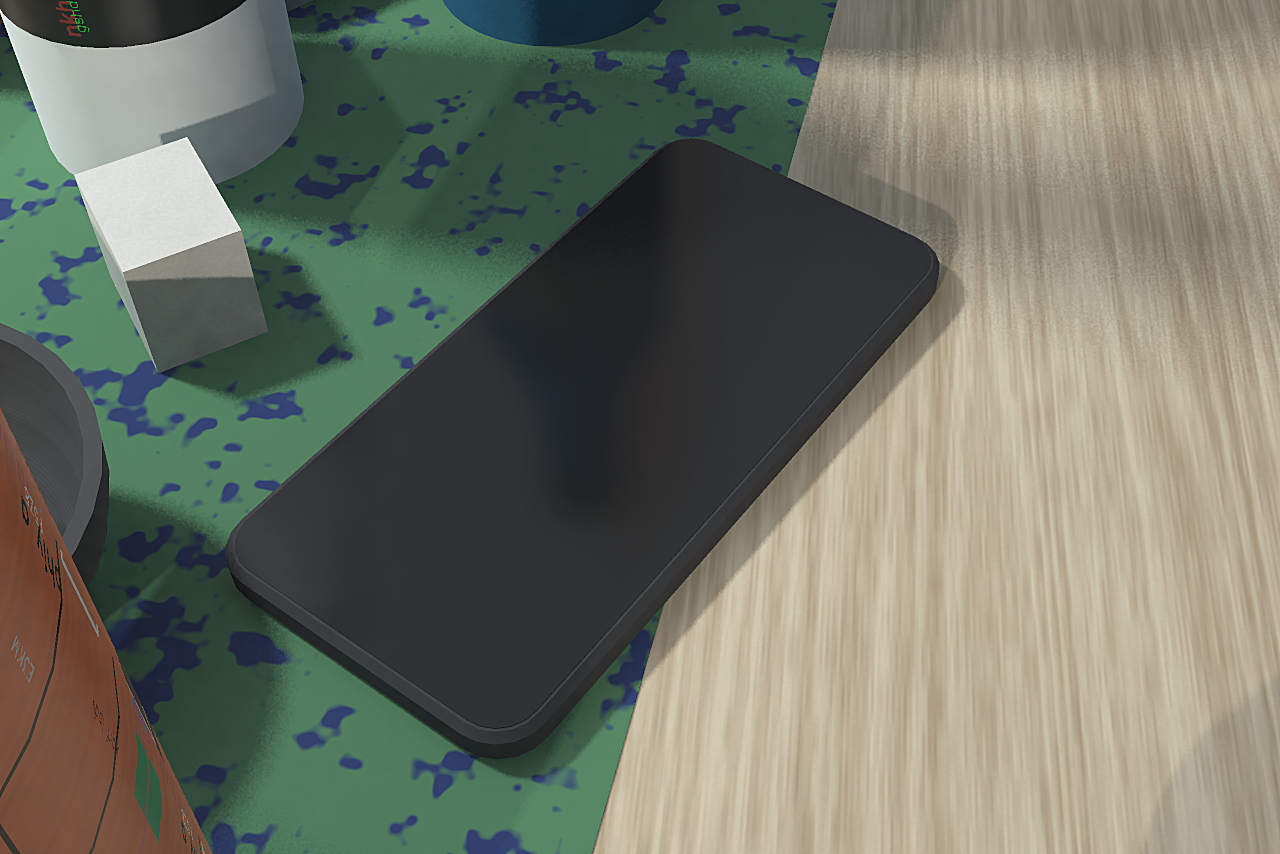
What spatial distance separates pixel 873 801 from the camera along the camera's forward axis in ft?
0.87

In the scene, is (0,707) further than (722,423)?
No

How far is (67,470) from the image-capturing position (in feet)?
0.94

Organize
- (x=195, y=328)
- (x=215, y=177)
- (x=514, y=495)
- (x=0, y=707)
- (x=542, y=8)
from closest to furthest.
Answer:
(x=0, y=707)
(x=514, y=495)
(x=195, y=328)
(x=215, y=177)
(x=542, y=8)

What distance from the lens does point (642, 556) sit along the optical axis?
287 mm

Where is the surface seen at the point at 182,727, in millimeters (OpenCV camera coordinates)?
(-78, 51, 275)

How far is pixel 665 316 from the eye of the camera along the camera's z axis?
1.067 feet

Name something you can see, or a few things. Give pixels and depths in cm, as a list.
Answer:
- block (173, 253): 30.9 cm

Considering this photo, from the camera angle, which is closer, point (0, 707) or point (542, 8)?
point (0, 707)

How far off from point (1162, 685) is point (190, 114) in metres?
0.23

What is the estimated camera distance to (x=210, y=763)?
0.27 m

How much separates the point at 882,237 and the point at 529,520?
10.2 centimetres

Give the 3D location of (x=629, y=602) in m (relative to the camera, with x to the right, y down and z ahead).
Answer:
(-0.002, 0.031, 0.281)

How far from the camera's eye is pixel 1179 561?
296mm

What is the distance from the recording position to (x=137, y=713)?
161mm

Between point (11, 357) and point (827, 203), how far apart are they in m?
0.17

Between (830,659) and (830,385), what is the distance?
58 millimetres

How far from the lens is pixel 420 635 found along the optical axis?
27.7 cm
